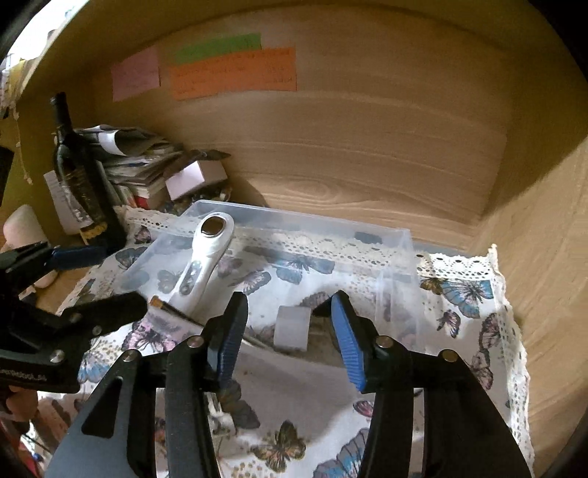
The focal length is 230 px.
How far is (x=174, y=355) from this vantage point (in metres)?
0.066

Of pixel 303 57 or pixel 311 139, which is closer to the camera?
pixel 303 57

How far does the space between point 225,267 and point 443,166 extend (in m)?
0.331

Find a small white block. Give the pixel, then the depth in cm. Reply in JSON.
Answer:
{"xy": [292, 327], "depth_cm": 18.0}

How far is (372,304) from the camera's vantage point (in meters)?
0.235

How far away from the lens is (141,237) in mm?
307

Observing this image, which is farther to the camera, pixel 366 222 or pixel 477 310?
pixel 366 222

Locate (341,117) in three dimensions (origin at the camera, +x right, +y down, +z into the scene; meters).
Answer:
(0.071, -0.165, 0.259)

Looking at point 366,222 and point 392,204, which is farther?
point 366,222

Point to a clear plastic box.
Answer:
(312, 221)

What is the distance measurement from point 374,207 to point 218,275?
24.5 cm

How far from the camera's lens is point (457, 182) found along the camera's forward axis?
25.6 cm

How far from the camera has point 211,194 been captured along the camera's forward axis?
325 millimetres

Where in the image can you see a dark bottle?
(77,173)

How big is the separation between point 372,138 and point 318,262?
0.595 feet

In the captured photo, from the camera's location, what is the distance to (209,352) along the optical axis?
71mm

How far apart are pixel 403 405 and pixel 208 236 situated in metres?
0.233

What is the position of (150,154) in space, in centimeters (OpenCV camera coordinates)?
(-21.4, -13.9, 28.6)

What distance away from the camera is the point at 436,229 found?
1.031ft

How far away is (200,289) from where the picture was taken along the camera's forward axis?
0.728ft
